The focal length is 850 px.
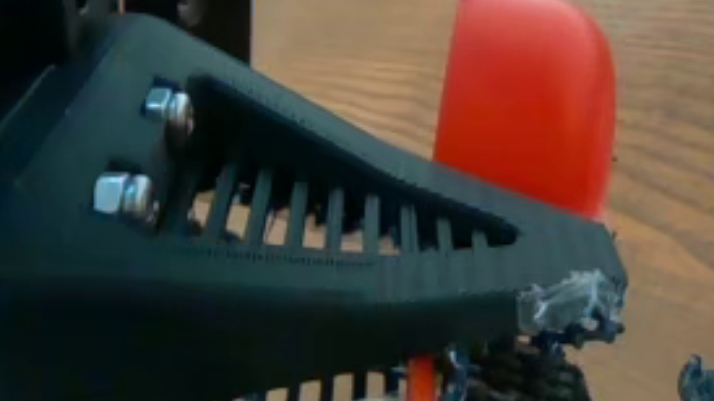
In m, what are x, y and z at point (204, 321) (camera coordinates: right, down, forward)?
(-0.014, 0.011, 0.082)

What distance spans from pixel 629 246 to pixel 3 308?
302 millimetres

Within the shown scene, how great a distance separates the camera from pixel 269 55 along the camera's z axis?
74.1cm

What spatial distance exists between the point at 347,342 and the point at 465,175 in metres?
0.035

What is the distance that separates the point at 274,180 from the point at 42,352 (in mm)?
43

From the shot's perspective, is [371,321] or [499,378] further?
[499,378]

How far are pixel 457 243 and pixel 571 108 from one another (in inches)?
1.17

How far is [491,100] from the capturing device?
0.125 metres

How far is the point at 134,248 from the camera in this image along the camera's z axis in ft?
0.270

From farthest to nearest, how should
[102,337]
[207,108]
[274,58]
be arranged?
[274,58] → [207,108] → [102,337]

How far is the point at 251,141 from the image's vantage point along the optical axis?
11.4 centimetres

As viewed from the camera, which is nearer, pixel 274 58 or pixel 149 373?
pixel 149 373

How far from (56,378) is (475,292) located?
43 millimetres

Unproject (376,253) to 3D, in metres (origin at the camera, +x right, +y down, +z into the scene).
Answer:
(0.002, 0.006, 0.096)

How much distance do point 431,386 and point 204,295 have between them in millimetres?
31

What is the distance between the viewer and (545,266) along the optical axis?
0.336 feet

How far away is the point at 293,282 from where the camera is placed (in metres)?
0.087

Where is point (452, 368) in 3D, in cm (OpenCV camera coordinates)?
(1.1, 2.0, 9.9)

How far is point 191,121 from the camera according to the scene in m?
0.110

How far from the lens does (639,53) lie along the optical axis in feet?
1.279

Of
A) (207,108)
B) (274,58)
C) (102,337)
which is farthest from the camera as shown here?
(274,58)

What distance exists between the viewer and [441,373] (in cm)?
10.0

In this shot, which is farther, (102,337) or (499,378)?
(499,378)
